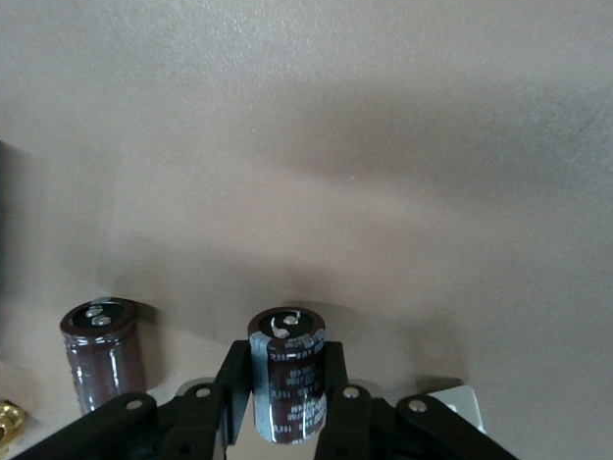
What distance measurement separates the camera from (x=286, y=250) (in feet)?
0.529

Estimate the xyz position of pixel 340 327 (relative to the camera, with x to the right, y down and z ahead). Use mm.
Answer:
(16, 44, 171)

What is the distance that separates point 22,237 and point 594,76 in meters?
0.241

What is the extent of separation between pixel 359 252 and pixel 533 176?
2.75 inches

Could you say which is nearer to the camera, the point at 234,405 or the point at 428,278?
the point at 234,405

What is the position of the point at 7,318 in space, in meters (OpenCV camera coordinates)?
(-0.157, 0.046, 0.200)

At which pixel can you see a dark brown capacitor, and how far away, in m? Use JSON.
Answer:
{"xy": [288, 371], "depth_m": 0.139}

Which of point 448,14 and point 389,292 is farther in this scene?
point 389,292

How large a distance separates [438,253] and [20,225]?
188 millimetres

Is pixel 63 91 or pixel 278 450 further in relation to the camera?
pixel 278 450

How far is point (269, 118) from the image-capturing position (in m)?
0.142

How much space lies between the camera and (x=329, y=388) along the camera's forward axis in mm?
125

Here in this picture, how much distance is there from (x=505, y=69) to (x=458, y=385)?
135mm

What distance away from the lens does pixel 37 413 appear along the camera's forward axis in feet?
0.736

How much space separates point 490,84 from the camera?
127mm

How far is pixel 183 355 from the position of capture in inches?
7.54

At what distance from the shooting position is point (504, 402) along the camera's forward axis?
174 mm

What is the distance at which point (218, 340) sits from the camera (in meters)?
0.185
